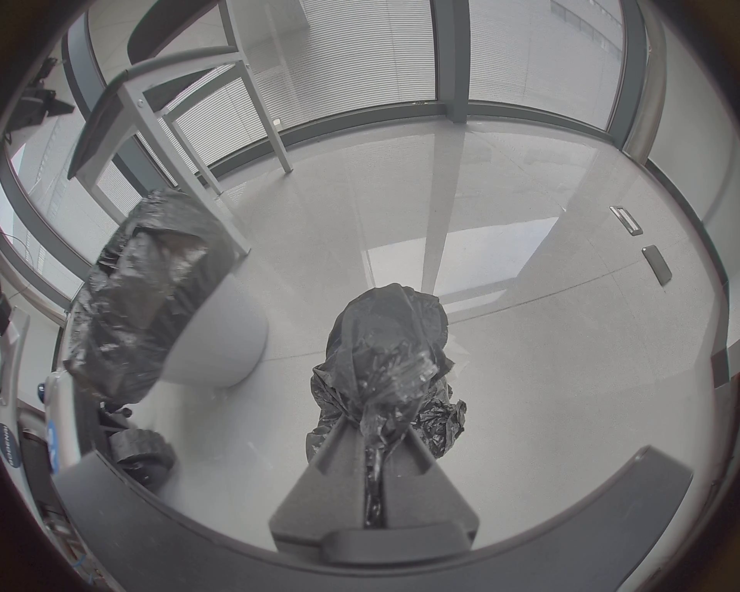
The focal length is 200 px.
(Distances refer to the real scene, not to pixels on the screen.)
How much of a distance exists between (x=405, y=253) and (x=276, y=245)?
28.4cm

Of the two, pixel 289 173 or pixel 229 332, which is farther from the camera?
pixel 289 173

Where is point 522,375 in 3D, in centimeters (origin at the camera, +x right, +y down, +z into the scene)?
(21.2, 11.1, 22.4)

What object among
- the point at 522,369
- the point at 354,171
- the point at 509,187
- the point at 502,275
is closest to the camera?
the point at 522,369

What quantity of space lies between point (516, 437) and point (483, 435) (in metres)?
0.048

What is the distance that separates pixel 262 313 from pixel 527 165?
0.815m

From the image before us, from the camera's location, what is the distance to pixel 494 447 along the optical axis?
0.624 ft

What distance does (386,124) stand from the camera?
0.692 metres

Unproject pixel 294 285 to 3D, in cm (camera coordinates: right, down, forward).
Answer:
(-13.9, -1.9, 35.6)

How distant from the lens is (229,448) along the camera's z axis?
0.232 meters

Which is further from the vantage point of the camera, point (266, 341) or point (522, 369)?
point (266, 341)

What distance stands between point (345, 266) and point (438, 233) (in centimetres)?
18.7

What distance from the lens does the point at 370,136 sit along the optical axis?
644 millimetres

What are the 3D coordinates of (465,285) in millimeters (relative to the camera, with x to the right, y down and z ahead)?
(154, -17, 303)

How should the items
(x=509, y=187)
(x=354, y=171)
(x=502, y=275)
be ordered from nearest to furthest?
(x=502, y=275) < (x=509, y=187) < (x=354, y=171)

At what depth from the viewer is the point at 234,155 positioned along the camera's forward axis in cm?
68.4

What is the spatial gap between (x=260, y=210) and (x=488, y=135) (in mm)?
858

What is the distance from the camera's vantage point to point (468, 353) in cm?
25.4

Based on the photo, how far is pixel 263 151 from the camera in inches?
27.50

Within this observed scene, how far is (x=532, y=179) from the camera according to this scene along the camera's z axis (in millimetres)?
414

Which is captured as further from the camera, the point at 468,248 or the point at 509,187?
the point at 509,187

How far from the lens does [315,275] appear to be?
1.179 ft
